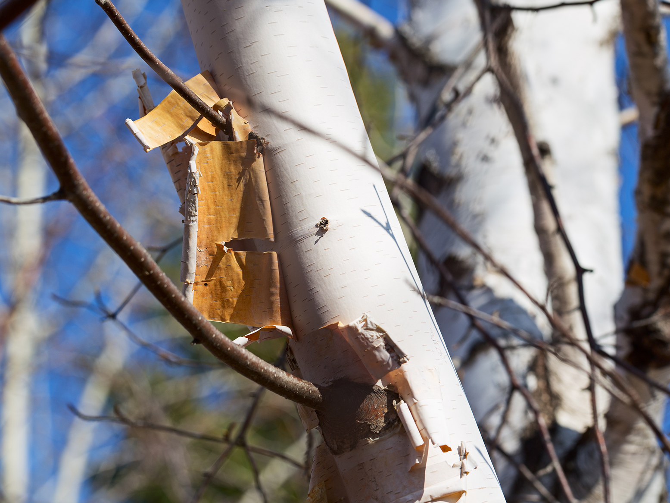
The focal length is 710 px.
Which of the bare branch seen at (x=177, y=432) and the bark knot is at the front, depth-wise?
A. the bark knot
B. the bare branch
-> A.
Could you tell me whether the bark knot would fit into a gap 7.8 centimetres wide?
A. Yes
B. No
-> A.
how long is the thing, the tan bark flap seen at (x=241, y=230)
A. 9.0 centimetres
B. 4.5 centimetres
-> A.
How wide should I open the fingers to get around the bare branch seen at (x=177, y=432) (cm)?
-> 0.5 centimetres
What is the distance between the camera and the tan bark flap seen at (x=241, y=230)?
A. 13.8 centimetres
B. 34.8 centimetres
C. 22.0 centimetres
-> B.
